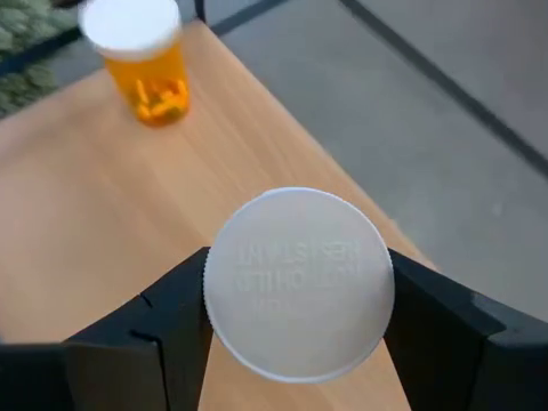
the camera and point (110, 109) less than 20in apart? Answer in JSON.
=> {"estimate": true}
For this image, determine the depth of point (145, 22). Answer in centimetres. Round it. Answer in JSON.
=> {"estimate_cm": 17}
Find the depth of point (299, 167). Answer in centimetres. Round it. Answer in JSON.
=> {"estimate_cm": 22}
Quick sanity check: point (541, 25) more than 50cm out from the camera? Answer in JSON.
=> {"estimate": true}
